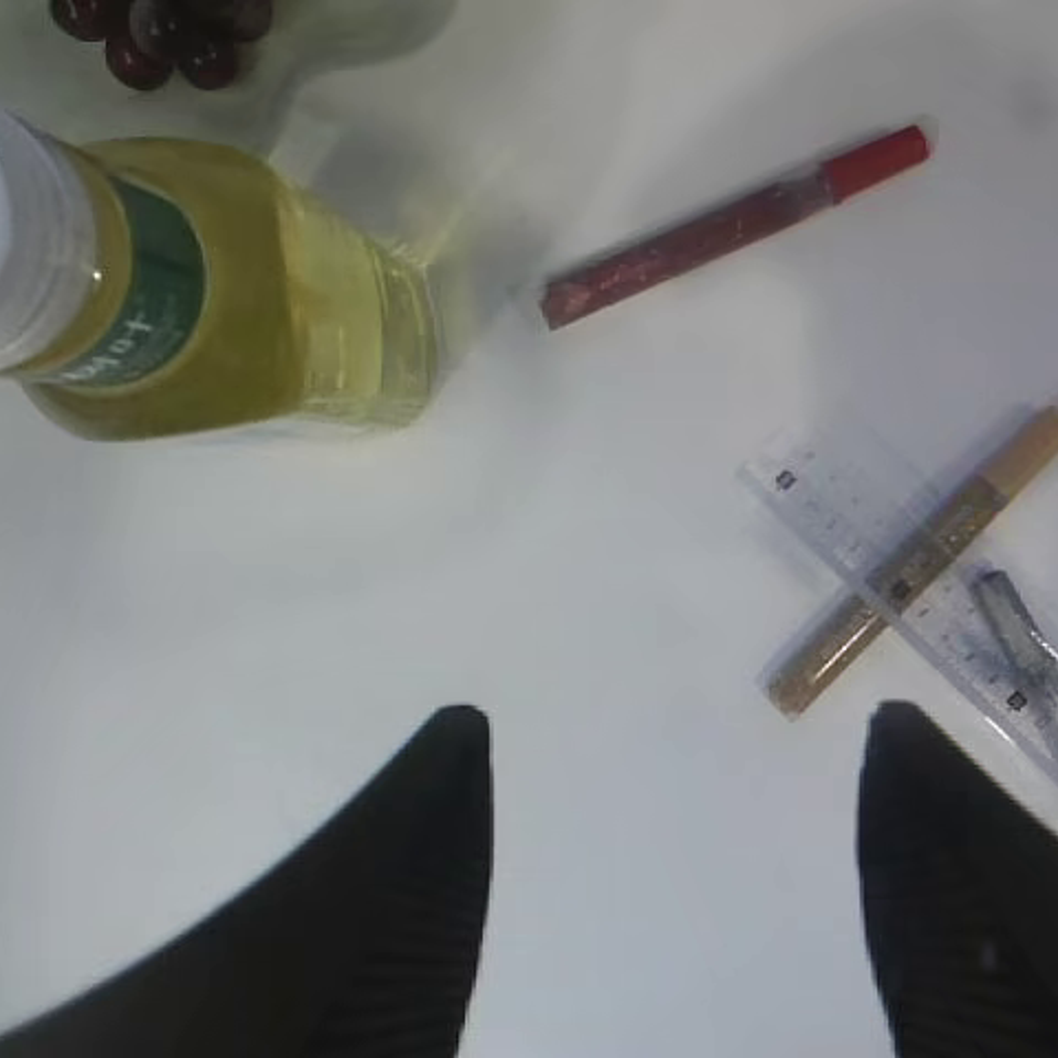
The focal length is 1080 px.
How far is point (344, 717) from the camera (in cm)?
35.7
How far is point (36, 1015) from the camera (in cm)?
36.1
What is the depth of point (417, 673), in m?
0.36
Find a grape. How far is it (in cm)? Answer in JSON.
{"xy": [135, 67], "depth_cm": 32.1}
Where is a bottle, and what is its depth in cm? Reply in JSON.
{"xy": [164, 292], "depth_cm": 19.0}
